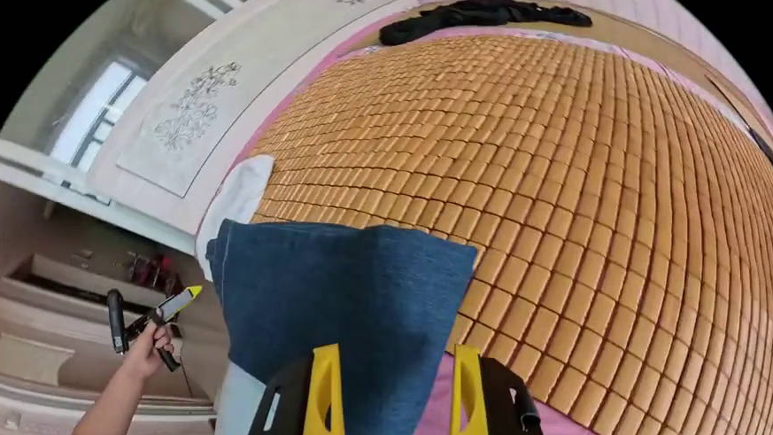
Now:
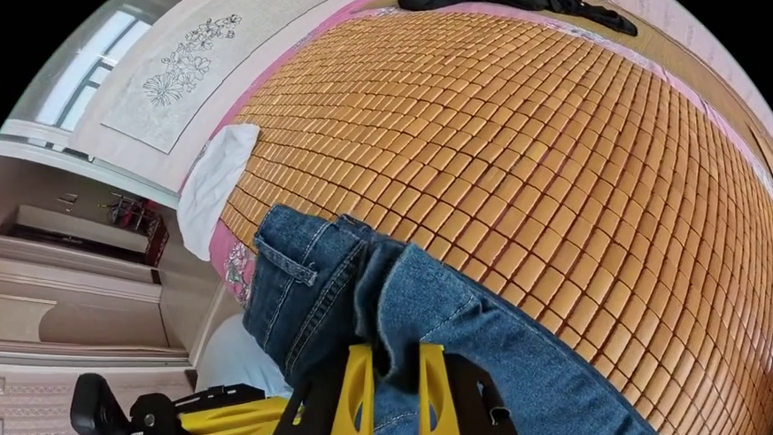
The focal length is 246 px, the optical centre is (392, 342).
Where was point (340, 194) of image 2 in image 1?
[363, 194]
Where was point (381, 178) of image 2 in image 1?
[400, 174]
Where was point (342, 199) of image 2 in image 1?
[365, 198]
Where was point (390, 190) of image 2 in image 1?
[411, 181]
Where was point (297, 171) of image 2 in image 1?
[316, 186]
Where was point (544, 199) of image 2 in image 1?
[553, 164]
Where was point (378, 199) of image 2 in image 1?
[401, 191]
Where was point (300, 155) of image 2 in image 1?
[317, 172]
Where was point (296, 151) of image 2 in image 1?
[313, 171]
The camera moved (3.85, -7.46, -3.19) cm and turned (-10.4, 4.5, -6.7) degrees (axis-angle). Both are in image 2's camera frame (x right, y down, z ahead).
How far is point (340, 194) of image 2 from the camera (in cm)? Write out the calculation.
In image 1: (363, 194)
Lens distortion: too large to triangulate
Estimated depth ≈ 32.9 cm
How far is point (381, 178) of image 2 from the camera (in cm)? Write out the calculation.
In image 1: (400, 174)
Lens distortion: too large to triangulate
Estimated depth ≈ 30.9 cm
